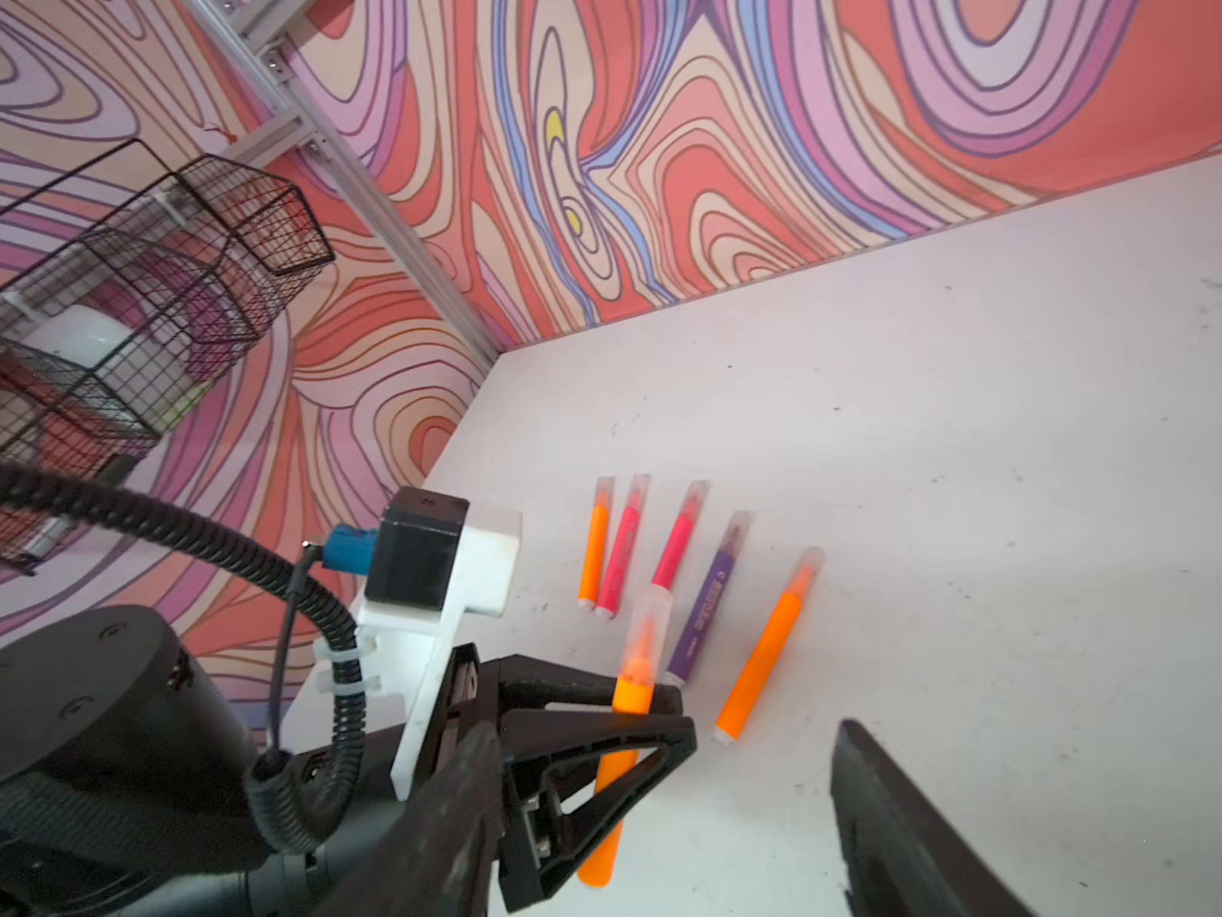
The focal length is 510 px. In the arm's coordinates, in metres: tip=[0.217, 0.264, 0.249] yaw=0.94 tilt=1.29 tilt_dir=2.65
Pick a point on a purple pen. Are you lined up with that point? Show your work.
Purple pen: at (719, 571)
Going straight down, the gripper lands: below the picture
Gap right in the picture: about -0.062 m
Gap up in the picture: about 0.195 m
Picture right, in the arm's axes = (cos(yaw), sin(yaw)) = (cos(0.94), sin(0.94)) = (0.590, 0.808)
Picture up, in the arm's axes = (-sin(yaw), cos(yaw)) = (-0.808, 0.590)
Move = gap right * picture right + gap up * picture up = -0.062 * (0.590, 0.808) + 0.195 * (-0.808, 0.590) = (-0.194, 0.065) m
Goal = tip + move = (0.217, 0.264) + (-0.194, 0.065) = (0.023, 0.329) m
Length of the move = sqrt((-0.194)^2 + 0.065^2) = 0.205 m
Lined up (within 0.02 m)? 0.205 >= 0.02, so no
